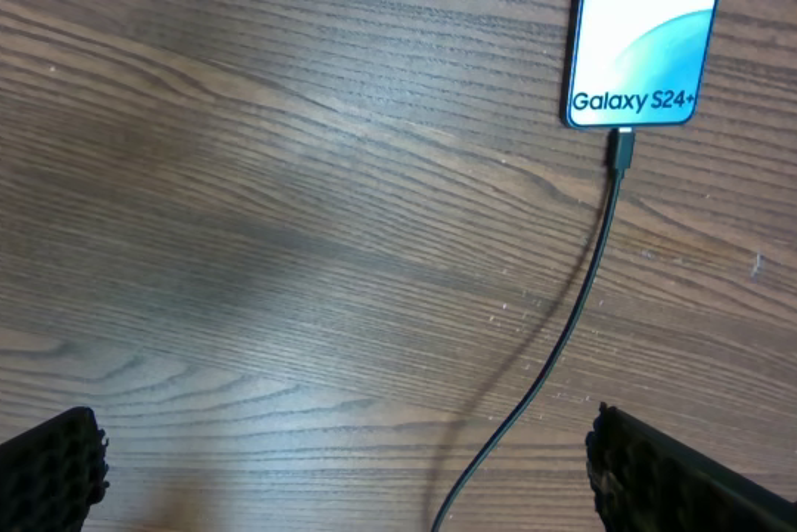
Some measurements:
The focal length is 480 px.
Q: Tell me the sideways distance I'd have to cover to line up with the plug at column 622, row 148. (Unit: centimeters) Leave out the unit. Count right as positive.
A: +16.0
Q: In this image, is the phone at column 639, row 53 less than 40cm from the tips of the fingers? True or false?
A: True
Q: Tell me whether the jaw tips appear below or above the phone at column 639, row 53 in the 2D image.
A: Below
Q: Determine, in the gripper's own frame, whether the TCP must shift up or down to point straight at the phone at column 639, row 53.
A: up
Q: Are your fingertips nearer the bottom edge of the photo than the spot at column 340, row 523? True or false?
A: False
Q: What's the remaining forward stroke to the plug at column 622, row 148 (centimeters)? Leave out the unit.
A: 19.5
